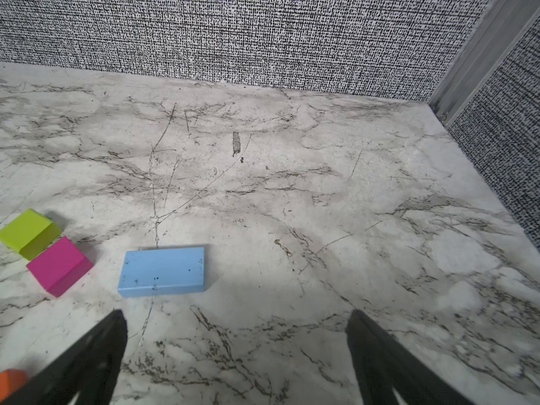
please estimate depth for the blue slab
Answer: 16.6 cm
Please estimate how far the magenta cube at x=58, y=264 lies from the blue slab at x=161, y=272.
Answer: 7.7 cm
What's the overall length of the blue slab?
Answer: 6.1 cm
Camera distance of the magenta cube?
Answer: 16.8 cm
